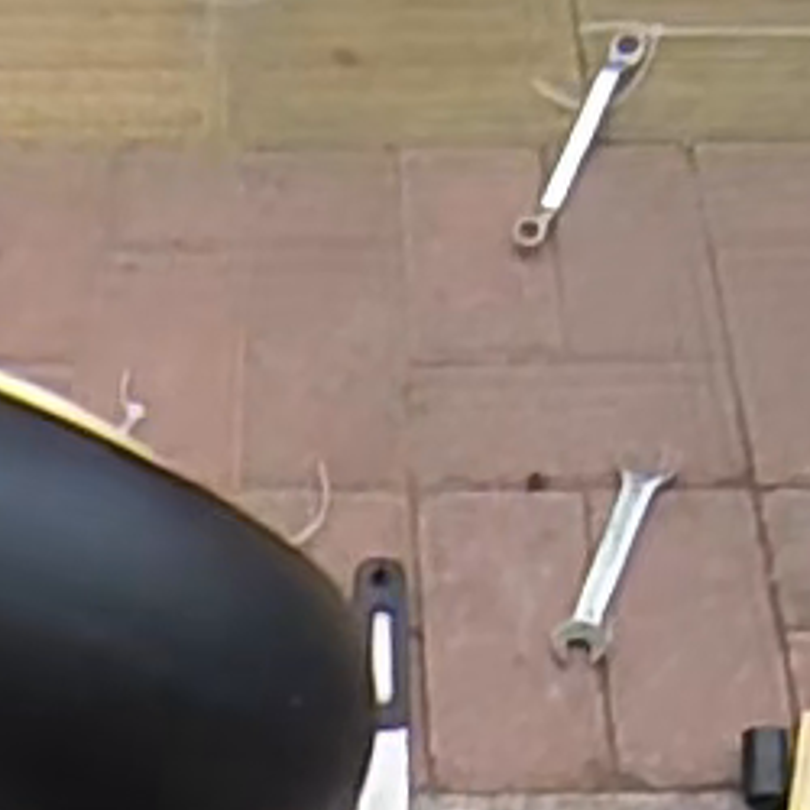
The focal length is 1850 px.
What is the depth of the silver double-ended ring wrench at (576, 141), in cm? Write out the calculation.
Edge pixels: (637, 30), (520, 249)
Real span across the view ≈ 16.0 cm
Apparent span = √((637 − 520)² + (249 − 30)²) = 248 px
Distance = focal length × real span ÷ apparent span = 1850 × 16.0 ÷ 248 = 119.4 cm
